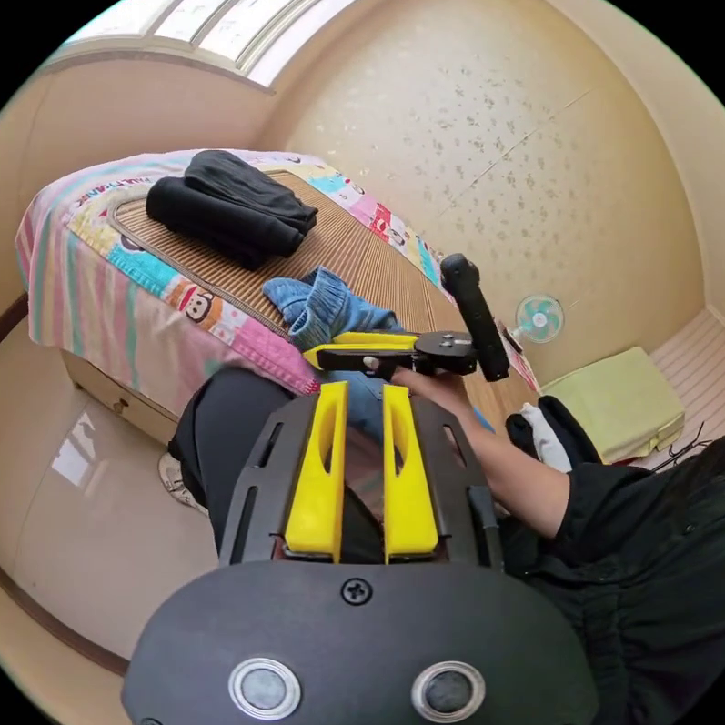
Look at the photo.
[INFO] distance camera to the point at (182, 308): 0.30m
[INFO] the point at (547, 287) z-depth: 1.60m
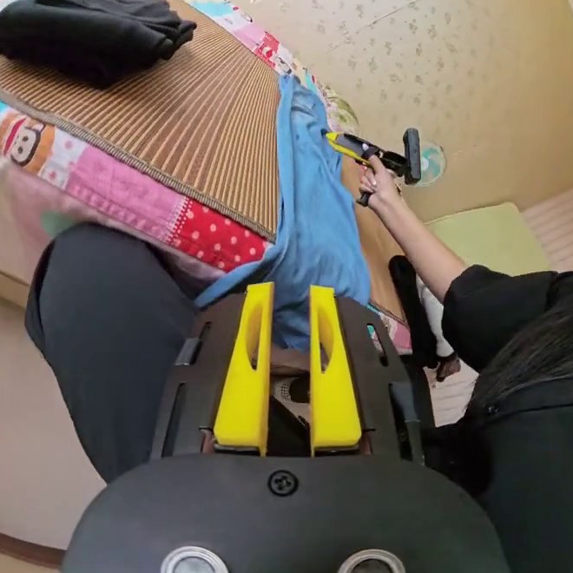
[INFO] distance camera to the point at (364, 120): 1.41m
[INFO] the point at (422, 298) z-depth: 0.62m
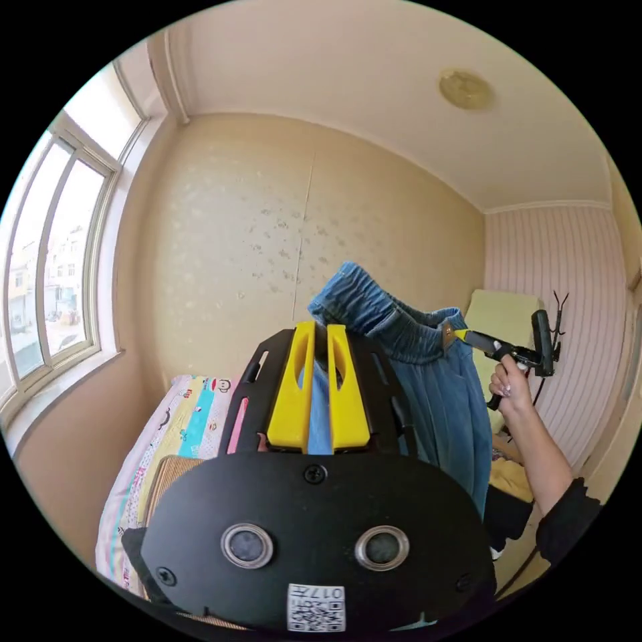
[INFO] distance camera to the point at (250, 352): 1.34m
[INFO] the point at (330, 273) z-depth: 1.41m
